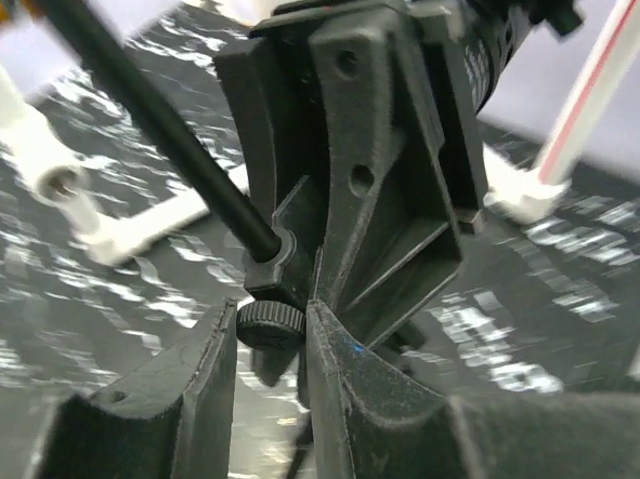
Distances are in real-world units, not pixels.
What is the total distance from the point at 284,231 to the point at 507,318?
32.4 cm

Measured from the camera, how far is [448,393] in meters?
0.38

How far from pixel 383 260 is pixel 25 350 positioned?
1.237 feet

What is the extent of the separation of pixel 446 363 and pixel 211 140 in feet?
1.18

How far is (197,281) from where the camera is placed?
17.20 inches

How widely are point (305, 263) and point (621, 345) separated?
36.3cm

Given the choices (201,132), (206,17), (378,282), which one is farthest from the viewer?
(206,17)

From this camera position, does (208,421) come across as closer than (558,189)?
Yes

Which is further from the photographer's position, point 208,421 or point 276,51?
point 276,51

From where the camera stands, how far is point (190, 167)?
0.401ft

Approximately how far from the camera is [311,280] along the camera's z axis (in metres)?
0.15

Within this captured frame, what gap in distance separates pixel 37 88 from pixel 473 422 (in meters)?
0.74

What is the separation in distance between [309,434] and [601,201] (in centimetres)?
37.3

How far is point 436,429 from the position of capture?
3.8 cm

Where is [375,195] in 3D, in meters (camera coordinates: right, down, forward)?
(0.017, -0.013, 0.145)

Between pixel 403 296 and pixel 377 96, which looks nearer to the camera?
pixel 377 96

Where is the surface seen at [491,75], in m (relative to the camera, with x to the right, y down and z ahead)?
(0.067, -0.065, 0.191)

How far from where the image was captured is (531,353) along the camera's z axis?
1.306ft

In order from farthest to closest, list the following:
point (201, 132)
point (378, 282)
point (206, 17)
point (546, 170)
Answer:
point (206, 17), point (201, 132), point (546, 170), point (378, 282)

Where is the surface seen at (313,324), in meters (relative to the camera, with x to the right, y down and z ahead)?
(-0.002, 0.021, 0.118)

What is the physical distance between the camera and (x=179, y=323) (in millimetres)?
411

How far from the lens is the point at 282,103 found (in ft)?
0.52

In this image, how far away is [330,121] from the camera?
0.14 meters
